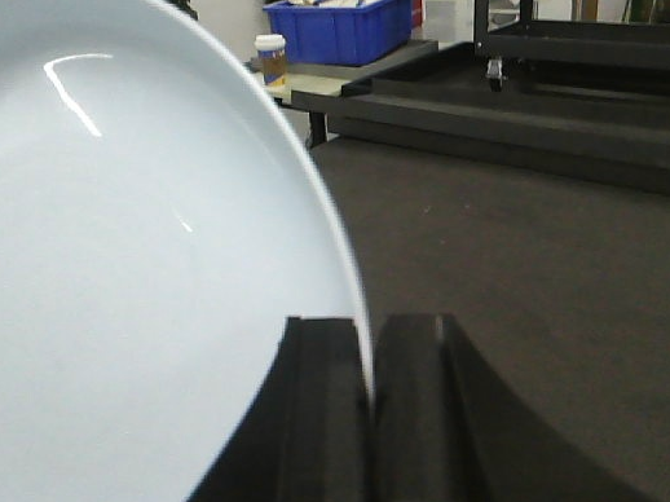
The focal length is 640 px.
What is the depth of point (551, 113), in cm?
126.0
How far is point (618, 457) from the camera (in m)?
0.517
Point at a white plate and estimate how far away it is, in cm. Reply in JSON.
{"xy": [146, 224], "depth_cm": 17.1}
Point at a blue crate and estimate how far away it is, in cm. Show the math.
Location: (344, 36)
Endpoints: (339, 9), (344, 64)
Size in pixels = sqrt((344 - 339)^2 + (64 - 9)^2) = 55 px
Physical size: about 15.0 cm
Depth = focal length * physical size / size in pixels = 640 * 15.0 / 55 = 174.5 cm
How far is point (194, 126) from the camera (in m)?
0.170
